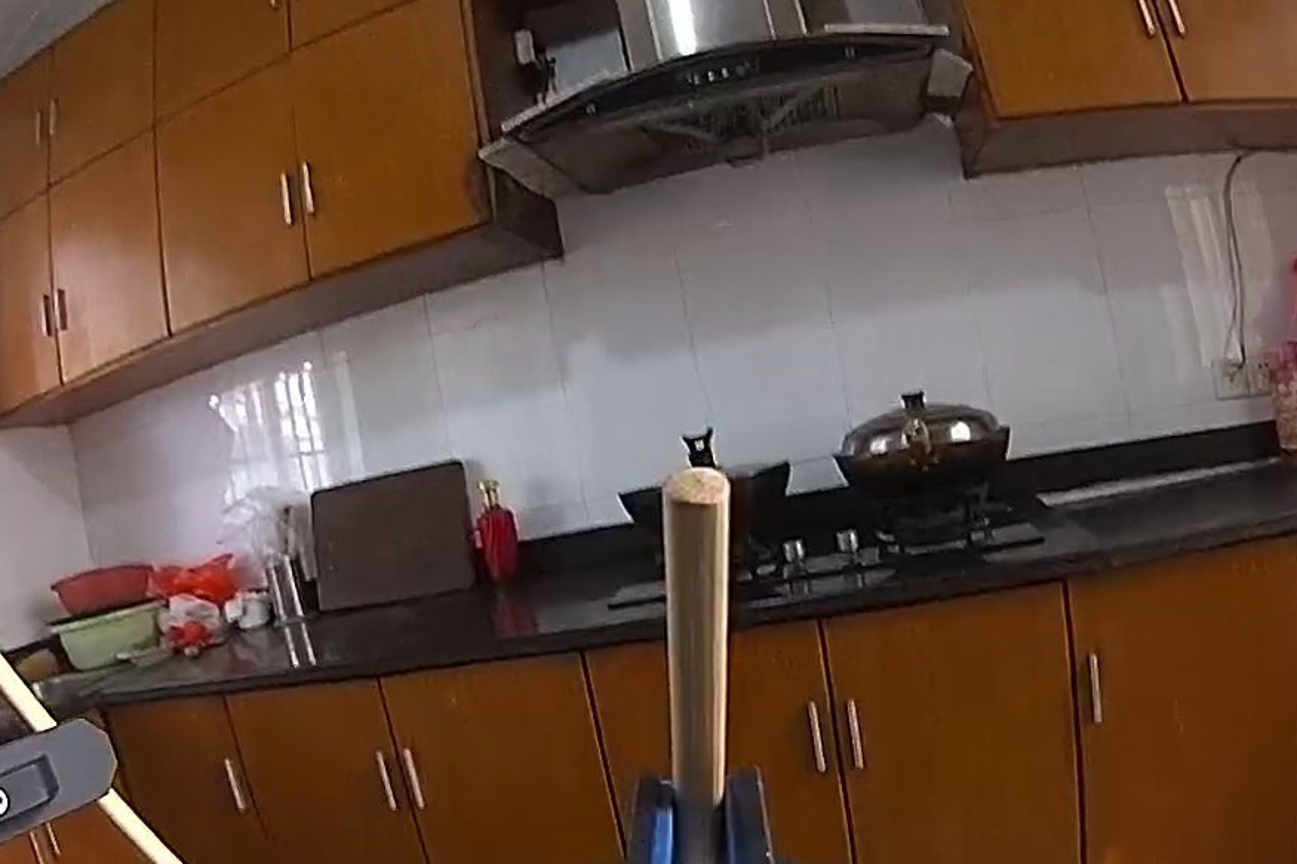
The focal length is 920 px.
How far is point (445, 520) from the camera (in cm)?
200.2
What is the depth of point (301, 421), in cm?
211.6
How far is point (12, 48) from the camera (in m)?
1.743
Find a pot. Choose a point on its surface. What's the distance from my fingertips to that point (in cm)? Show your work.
Where the fingertips would meet: pixel (707, 822), depth: about 12.9 cm
Pot: pixel (919, 446), depth: about 148.2 cm
Ahead = object depth - fingertip depth = 148.2 - 12.9 = 135.3 cm
Right of the fingertips: about 36.4 cm
Down from the fingertips: about -24.1 cm
Total distance = sqrt(ahead^2 + right^2 + down^2) = sqrt(135.3^2 + 36.4^2 + (-24.1)^2) = 142.2 cm
